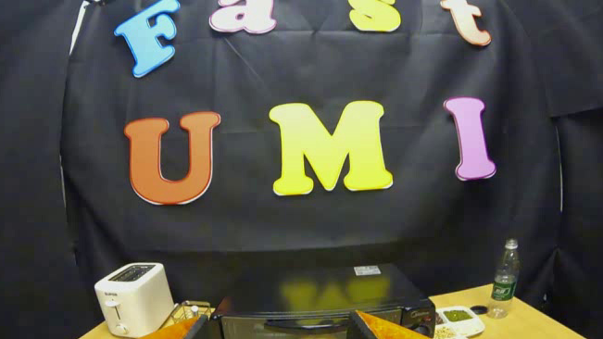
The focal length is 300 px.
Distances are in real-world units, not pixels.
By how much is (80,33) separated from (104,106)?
423 millimetres

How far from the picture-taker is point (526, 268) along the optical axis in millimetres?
673

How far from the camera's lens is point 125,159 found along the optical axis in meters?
0.794

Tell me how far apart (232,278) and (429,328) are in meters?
0.563

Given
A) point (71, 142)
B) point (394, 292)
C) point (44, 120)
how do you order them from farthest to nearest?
1. point (71, 142)
2. point (44, 120)
3. point (394, 292)

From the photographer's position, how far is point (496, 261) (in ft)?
2.512

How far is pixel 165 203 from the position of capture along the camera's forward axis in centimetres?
77.5

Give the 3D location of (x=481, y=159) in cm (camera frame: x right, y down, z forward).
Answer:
(54.5, -4.3, 78.0)

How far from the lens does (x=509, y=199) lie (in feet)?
2.552

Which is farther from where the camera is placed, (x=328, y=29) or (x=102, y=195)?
(x=328, y=29)

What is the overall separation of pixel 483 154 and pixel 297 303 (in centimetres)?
73.8

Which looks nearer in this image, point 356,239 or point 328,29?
point 356,239

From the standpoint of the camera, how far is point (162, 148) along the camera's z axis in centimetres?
80.1

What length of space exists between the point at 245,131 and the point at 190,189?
9.52 inches

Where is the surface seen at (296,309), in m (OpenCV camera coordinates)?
(-0.004, 0.216, 0.362)

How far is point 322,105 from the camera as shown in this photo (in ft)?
2.820

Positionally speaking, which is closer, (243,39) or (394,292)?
(394,292)

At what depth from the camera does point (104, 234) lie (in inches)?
30.21

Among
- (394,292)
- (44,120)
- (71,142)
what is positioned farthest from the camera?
(71,142)

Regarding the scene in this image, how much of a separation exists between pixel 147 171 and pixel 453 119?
0.931 metres

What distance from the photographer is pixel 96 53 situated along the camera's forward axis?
817mm

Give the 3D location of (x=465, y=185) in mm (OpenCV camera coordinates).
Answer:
(486, 45, 780)

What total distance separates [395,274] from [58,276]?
3.077 ft
